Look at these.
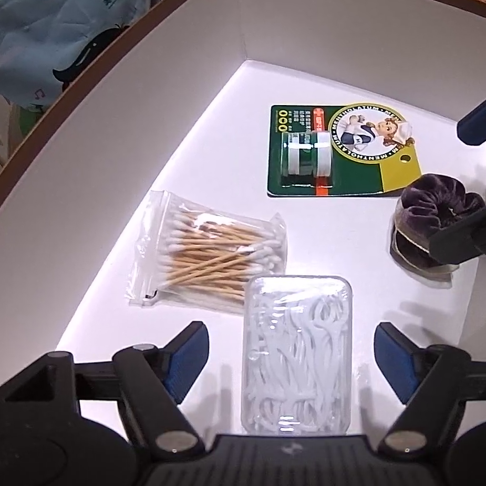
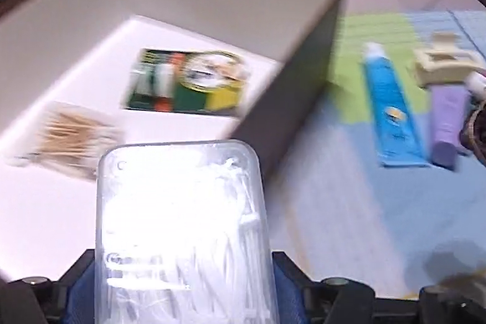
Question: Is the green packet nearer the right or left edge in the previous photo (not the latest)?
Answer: Right

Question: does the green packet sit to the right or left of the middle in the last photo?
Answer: Left

